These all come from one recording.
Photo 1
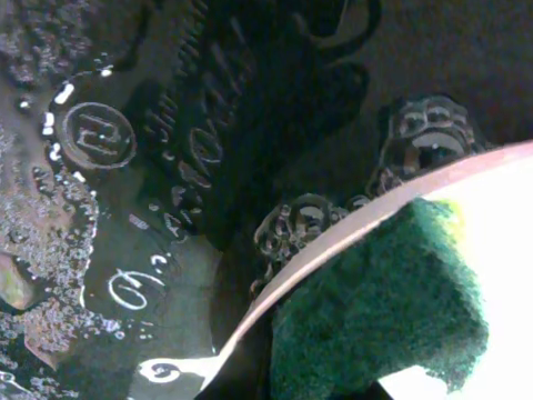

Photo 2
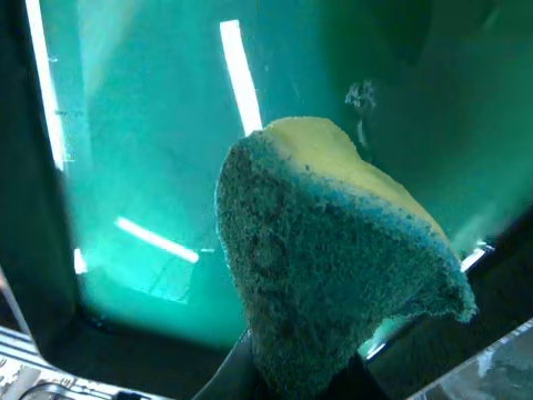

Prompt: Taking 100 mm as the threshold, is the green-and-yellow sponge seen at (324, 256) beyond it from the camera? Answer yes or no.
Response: No.

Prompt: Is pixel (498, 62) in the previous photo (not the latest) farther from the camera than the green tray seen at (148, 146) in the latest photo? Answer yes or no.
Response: No.

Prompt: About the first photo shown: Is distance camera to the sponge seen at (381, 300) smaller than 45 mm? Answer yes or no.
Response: No.

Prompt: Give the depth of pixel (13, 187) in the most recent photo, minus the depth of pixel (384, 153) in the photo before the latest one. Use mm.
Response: 55 mm.

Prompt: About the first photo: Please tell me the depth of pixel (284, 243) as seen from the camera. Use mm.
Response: 90 mm.

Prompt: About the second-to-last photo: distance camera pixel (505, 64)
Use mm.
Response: 70 mm.

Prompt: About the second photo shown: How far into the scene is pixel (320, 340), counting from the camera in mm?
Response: 67 mm.

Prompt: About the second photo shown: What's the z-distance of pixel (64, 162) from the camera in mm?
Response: 149 mm.

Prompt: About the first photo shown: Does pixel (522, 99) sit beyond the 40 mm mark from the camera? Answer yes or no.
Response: Yes.

